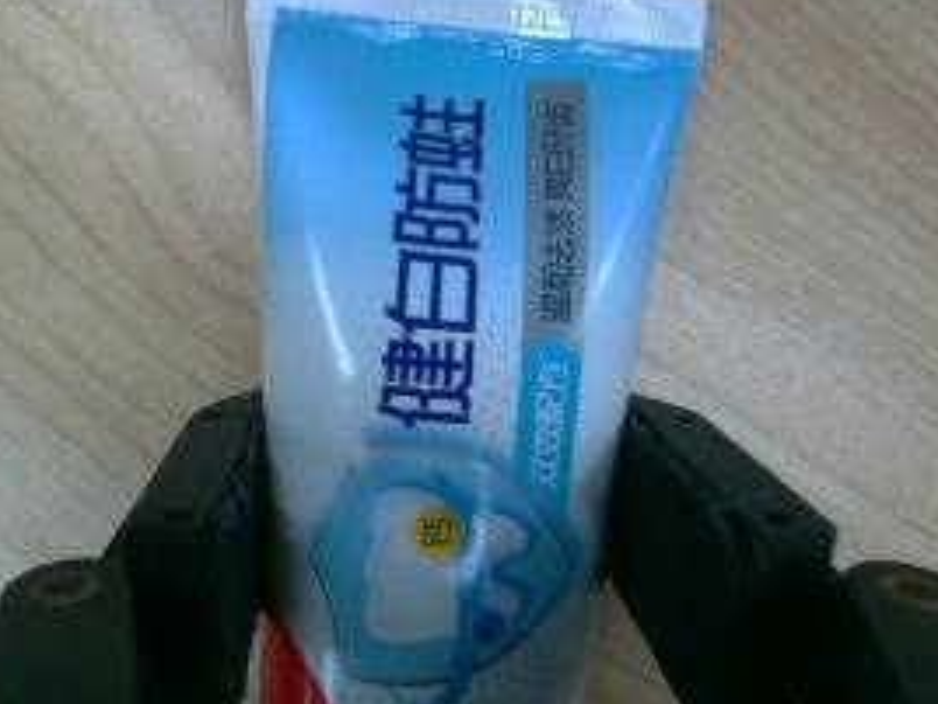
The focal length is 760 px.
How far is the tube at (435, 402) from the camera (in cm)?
8.1
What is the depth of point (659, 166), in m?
0.089
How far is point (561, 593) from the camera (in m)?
0.077
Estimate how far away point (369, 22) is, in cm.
9.3
